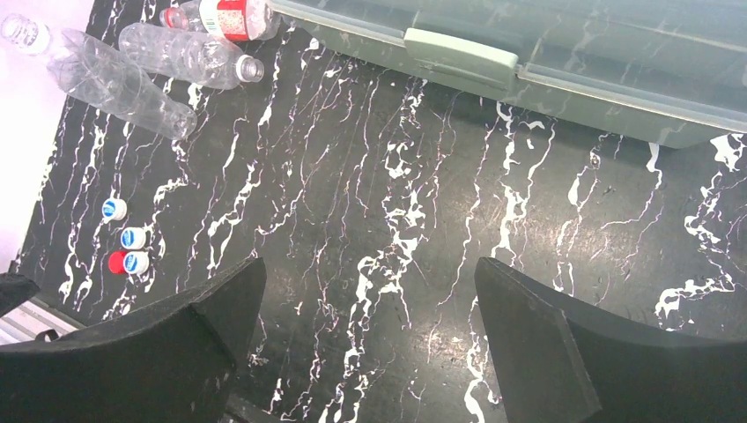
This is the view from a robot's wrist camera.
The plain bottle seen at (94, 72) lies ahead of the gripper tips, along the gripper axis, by 282 millimeters.
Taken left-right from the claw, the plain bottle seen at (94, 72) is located 280 millimeters left.
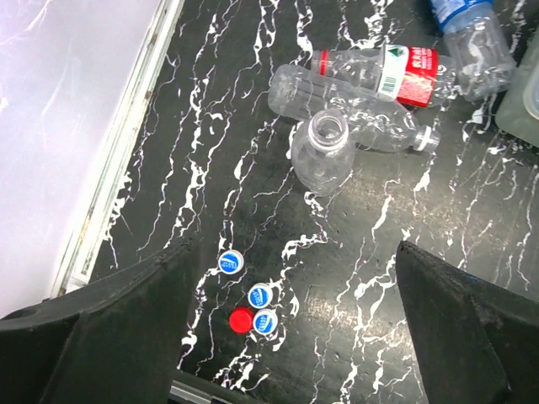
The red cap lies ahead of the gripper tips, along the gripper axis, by 111 millimeters.
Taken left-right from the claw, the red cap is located 75 millimeters left.
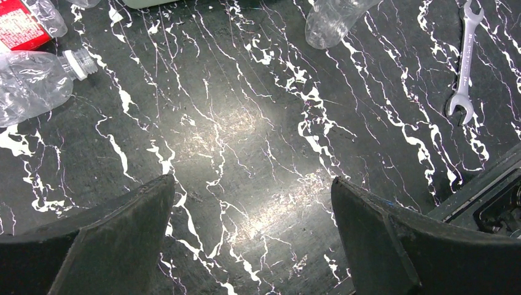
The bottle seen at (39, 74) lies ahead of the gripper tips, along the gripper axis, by 142 millimeters.
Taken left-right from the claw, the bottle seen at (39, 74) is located 213 millimeters left.
